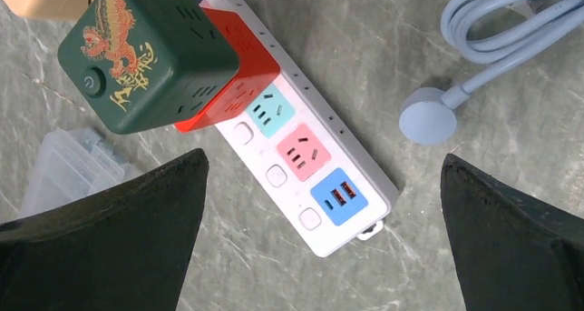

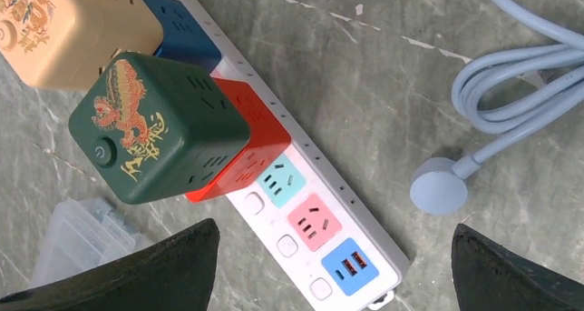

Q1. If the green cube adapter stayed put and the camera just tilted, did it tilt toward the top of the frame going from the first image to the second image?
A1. yes

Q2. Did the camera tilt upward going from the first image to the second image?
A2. yes

